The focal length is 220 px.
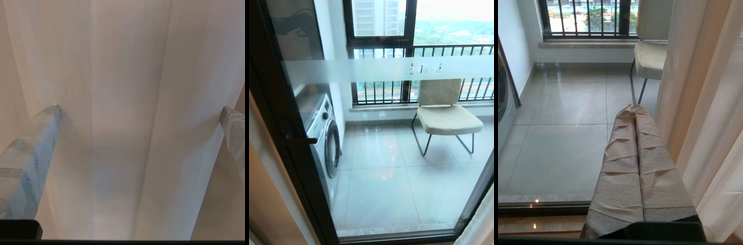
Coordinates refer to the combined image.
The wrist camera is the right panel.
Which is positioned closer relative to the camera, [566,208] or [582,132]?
[566,208]

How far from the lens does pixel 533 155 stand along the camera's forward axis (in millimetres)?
1355

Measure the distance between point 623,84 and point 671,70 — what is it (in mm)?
1491

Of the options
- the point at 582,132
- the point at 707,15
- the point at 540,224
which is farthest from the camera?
the point at 582,132

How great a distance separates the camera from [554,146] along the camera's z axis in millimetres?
1416

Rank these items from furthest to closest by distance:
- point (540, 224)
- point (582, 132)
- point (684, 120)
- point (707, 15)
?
point (582, 132)
point (540, 224)
point (684, 120)
point (707, 15)

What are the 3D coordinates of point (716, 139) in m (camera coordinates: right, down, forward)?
(0.221, 0.042, 0.516)

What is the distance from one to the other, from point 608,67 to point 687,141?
1665mm

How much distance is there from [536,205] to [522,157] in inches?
15.27

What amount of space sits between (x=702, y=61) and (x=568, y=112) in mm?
1357

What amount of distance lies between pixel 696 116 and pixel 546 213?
942mm

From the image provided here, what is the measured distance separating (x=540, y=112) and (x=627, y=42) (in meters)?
0.942

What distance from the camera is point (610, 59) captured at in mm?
1997

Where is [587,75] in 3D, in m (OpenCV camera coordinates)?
(-0.295, -0.411, 1.954)

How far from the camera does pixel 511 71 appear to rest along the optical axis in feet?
4.861

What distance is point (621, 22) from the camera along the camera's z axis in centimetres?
189.6

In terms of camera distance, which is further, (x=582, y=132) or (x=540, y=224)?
(x=582, y=132)

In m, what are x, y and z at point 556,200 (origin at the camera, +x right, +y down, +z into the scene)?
(-0.327, 0.399, 1.104)

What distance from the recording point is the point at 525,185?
1.221m

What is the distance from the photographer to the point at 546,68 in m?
1.999

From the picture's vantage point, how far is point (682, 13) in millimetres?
347

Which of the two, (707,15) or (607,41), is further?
(607,41)

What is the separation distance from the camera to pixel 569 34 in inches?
75.93
